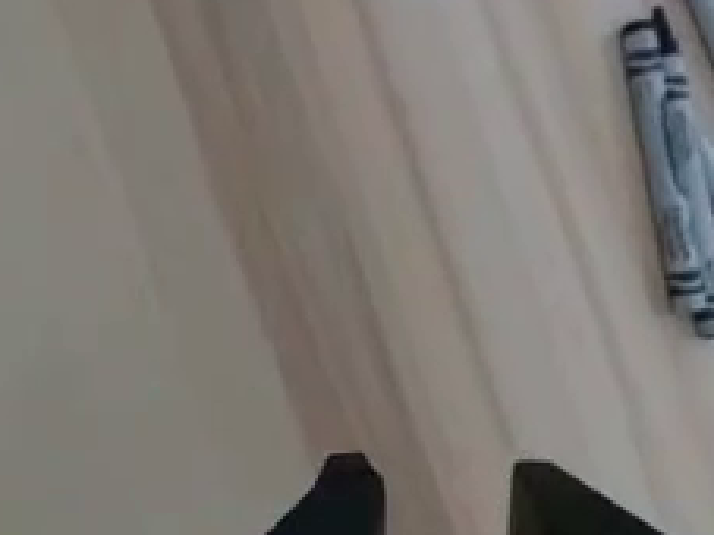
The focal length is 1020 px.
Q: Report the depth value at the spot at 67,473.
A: 191 millimetres
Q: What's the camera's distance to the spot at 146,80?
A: 212 millimetres
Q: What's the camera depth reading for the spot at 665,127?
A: 277 millimetres
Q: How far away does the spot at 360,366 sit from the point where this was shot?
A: 226 millimetres
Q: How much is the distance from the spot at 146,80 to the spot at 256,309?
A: 52 millimetres
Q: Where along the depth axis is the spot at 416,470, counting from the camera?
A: 229 millimetres
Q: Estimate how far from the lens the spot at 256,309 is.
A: 216 millimetres
